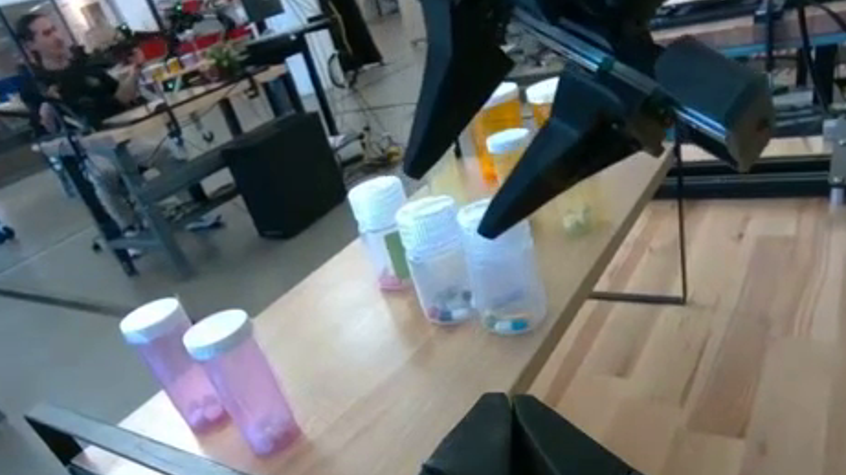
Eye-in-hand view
Can u tell how long the pink bottle at (222, 345) is
Report lengths in millimetres.
Answer:
63 millimeters.
How much jaw opening does the pink bottle at (222, 345) require, in millimetres?
Answer:
22 millimeters.
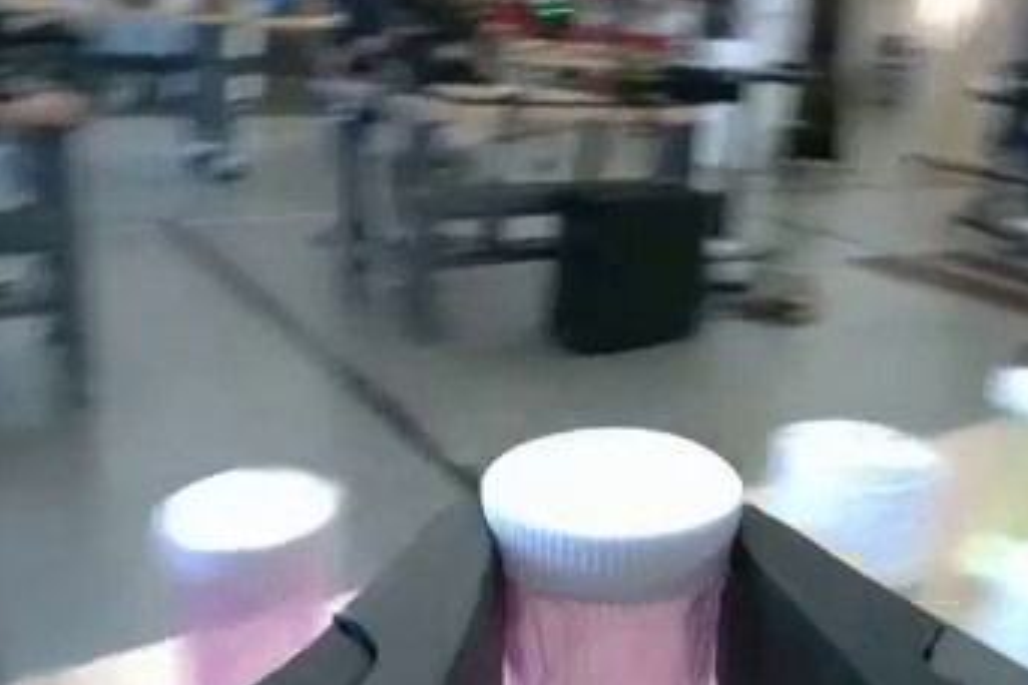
How much jaw opening does the white ribbed cap at (608, 503) require, in millimetres?
Answer:
24 millimeters.
